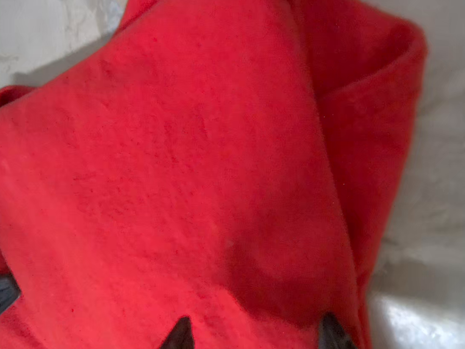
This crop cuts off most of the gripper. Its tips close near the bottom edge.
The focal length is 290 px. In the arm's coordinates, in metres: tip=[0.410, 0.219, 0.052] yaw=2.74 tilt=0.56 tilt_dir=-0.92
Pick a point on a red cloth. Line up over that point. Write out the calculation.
Red cloth: pixel (167, 186)
Going straight down, the gripper lands at: (261, 324)
Error right in the picture ≈ -0.042 m
Error up in the picture ≈ 0.042 m
Picture right, in the arm's axes = (cos(yaw), sin(yaw)) = (cos(2.74), sin(2.74)) = (-0.920, 0.391)
Picture up, in the arm's axes = (-sin(yaw), cos(yaw)) = (-0.391, -0.920)
Move = error right × picture right + error up × picture up = -0.042 × (-0.920, 0.391) + 0.042 × (-0.391, -0.920) = (0.022, -0.055) m
Goal = tip + move = (0.410, 0.219) + (0.022, -0.055) = (0.432, 0.164) m
Length of the move = √(0.022² + (-0.055)²) = 0.059 m
Lined up before moving (within 0.02 m)? 0.059 ≥ 0.02, so no
